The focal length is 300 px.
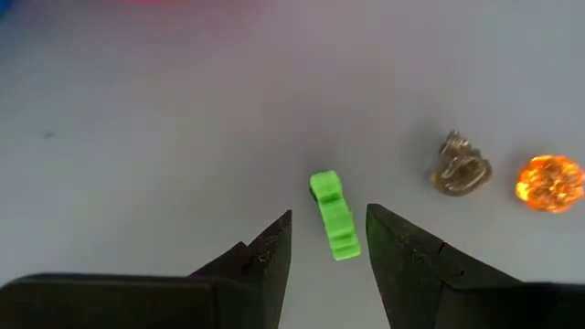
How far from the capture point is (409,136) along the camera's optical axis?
0.410 feet

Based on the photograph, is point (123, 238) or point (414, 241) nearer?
point (414, 241)

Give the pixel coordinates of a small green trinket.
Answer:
(334, 217)

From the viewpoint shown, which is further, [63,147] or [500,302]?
[63,147]

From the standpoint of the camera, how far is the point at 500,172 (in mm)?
129

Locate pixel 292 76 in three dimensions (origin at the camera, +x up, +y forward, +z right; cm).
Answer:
(3.7, 11.9, -0.1)

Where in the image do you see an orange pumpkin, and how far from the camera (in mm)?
(548, 181), 123 mm

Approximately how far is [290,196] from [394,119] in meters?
0.055

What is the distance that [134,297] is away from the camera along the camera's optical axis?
3.5cm

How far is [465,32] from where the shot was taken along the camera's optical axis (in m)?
0.118

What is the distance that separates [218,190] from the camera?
12.6cm

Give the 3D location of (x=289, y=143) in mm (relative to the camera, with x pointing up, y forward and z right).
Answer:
(10, 124, -2)

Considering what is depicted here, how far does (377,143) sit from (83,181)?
12.5 centimetres

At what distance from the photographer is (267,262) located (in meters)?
0.063

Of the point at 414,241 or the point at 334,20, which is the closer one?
the point at 414,241

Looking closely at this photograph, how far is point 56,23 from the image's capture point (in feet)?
0.371

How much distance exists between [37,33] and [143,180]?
0.068 meters

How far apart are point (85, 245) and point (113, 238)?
0.013 metres

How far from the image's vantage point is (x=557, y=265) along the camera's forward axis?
0.138 meters
